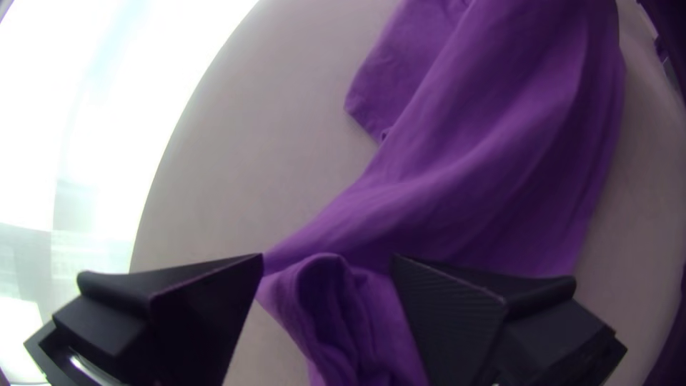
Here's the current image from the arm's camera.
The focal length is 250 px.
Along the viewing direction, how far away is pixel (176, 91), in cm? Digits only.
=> 30.4
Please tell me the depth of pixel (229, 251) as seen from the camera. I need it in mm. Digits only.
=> 207
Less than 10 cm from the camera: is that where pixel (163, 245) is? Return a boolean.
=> false
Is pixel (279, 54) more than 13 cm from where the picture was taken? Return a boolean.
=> true
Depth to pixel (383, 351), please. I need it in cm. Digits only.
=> 10.5
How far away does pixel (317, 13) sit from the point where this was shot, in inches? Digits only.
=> 8.4
